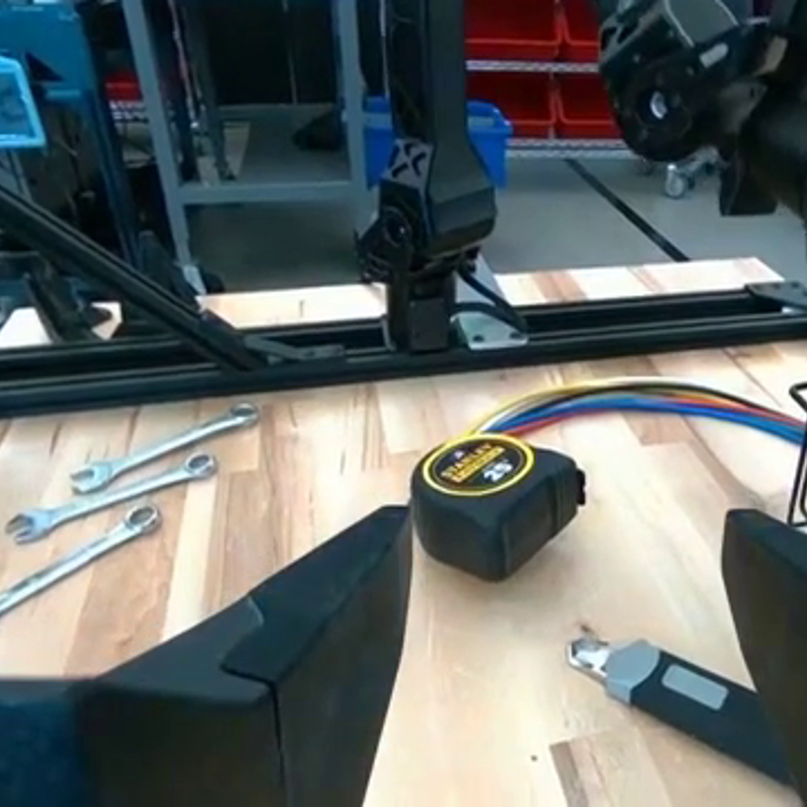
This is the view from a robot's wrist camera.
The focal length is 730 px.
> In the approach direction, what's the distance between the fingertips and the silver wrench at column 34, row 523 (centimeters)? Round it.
28 centimeters
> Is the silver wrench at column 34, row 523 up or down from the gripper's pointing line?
down
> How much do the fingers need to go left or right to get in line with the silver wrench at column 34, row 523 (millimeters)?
left by 292 millimeters
